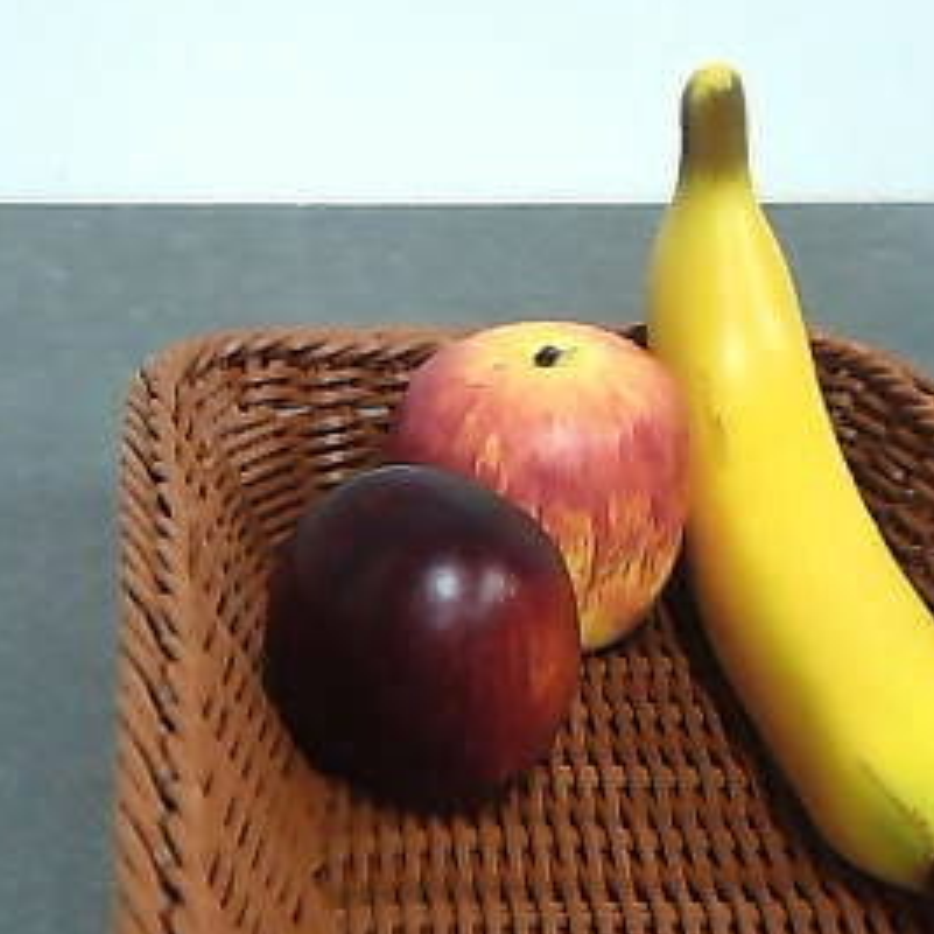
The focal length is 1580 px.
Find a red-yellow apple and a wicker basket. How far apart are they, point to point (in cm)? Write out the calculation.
Red-yellow apple: at (557, 456), depth ~ 33.5 cm
Wicker basket: at (211, 872), depth ~ 23.3 cm
Difference in the image plane ~ 10.2 cm
Depth difference = 33.5 - 23.3 = 10.2 cm
Straight-line distance = sqrt(difference in the image plane**2 + depth difference**2) = sqrt(10.2**2 + 10.2**2) = 14.4 cm
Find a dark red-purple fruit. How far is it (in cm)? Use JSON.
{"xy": [425, 634], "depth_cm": 29.4}
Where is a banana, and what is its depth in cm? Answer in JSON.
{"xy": [820, 568], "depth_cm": 32.9}
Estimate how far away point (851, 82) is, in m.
0.679
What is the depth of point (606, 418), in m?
0.339
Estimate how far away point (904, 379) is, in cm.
38.7
